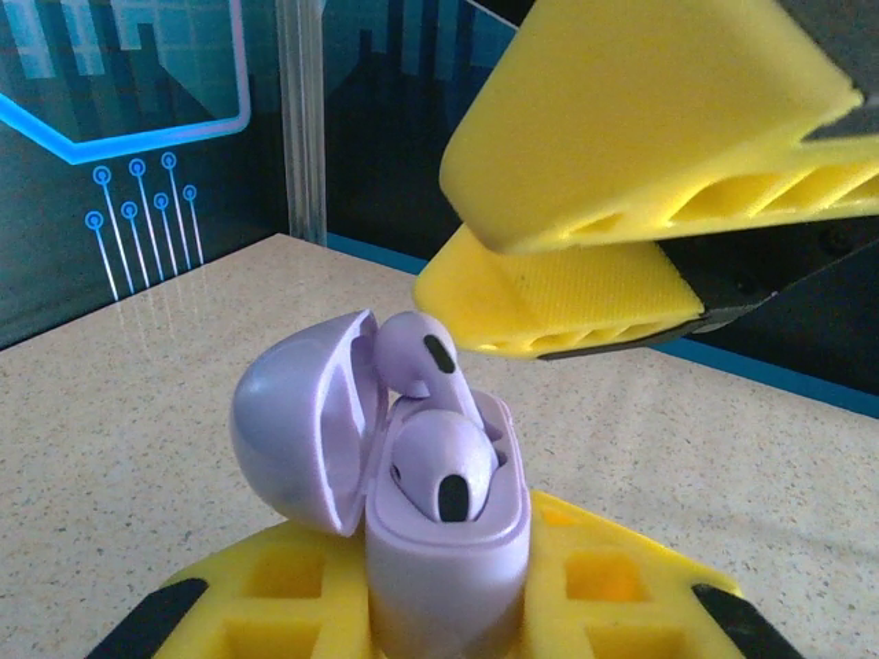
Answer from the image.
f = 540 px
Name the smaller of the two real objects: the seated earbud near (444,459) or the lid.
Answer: The seated earbud
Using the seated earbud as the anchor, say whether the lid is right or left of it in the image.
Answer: Left
